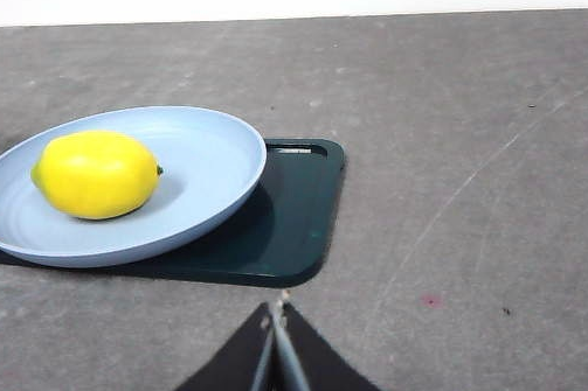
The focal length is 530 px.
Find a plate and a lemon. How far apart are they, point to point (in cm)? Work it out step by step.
Plate: at (209, 152), depth ≈ 40.1 cm
Lemon: at (95, 174), depth ≈ 31.7 cm
Difference across the image ≈ 6.3 cm
Depth difference = 40.1 − 31.7 = 8.4 cm
Total distance = √(difference across the image² + depth difference²) = √(6.3² + 8.4²) = 10.5 cm
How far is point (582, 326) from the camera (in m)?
0.256
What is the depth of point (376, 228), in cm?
33.1
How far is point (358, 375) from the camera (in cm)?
9.3
